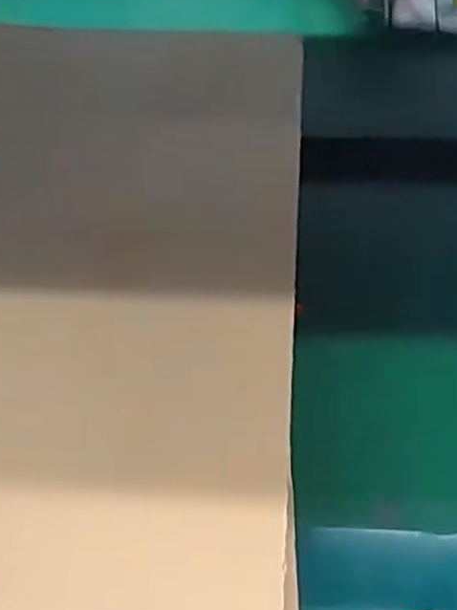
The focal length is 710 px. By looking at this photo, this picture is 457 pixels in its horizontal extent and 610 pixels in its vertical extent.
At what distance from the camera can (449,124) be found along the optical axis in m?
0.82

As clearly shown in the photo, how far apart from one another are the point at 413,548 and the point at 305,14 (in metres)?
0.63

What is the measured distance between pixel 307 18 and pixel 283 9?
2.9cm

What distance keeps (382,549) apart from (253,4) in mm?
646

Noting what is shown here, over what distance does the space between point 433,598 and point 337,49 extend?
0.58 meters

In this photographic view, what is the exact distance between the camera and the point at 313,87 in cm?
78.5

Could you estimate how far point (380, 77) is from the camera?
787 millimetres

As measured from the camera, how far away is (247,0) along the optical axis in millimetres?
815

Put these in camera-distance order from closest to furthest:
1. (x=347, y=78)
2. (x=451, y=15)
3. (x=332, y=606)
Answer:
(x=332, y=606), (x=451, y=15), (x=347, y=78)

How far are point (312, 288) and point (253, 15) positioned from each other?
391 millimetres

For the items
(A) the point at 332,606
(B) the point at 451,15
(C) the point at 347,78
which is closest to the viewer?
(A) the point at 332,606

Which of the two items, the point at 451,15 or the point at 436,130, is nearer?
the point at 451,15

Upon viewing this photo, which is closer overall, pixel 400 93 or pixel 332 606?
pixel 332 606

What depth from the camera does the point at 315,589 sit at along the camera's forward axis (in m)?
0.36

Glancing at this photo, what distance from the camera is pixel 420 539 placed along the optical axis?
375mm

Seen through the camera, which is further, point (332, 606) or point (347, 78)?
point (347, 78)

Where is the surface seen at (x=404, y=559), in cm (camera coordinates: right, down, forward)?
(9.1, 13.2, 36.9)

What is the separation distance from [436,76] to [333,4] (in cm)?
14.0

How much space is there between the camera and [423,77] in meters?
0.79

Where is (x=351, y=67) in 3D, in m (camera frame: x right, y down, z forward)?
(0.131, -0.254, 0.778)

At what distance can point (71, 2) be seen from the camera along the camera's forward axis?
761mm

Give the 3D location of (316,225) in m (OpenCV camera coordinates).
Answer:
(0.071, -0.065, 0.586)

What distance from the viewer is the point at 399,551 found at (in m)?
0.37
